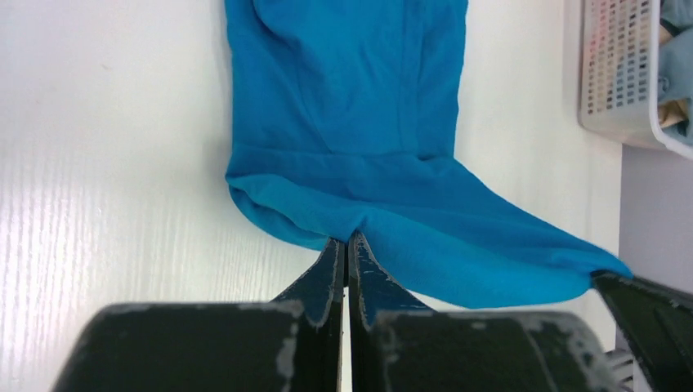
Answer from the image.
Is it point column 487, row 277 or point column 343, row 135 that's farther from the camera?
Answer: point column 343, row 135
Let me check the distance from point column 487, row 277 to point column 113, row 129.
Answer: 9.8 inches
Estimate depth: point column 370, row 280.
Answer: 3.6 inches
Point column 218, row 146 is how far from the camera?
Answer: 10.4 inches
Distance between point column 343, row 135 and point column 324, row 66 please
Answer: 2.3 inches
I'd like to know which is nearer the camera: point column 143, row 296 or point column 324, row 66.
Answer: point column 143, row 296
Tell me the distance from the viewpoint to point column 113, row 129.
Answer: 9.1 inches
